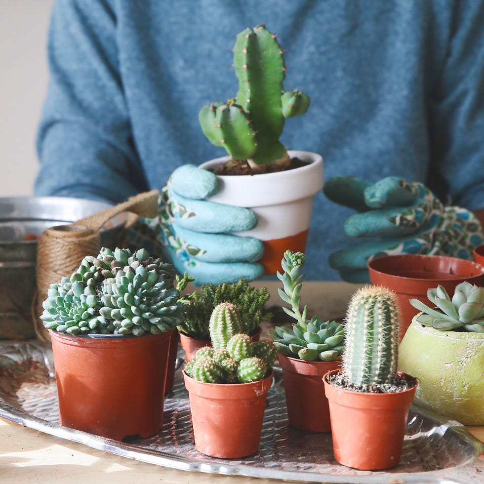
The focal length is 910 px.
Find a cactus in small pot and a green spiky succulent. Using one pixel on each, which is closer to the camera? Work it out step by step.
Cactus in small pot: at (255, 102), depth ≈ 75.9 cm
Green spiky succulent: at (115, 296), depth ≈ 57.6 cm
Compare the depths: 57.6 < 75.9
Closer to the camera: green spiky succulent
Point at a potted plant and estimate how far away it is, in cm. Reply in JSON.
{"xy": [263, 149], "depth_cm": 76.3}
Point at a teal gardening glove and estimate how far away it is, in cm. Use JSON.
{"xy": [201, 230], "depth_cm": 79.4}
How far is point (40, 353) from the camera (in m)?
0.70
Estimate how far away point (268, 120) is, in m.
0.76
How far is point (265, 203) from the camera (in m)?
0.74
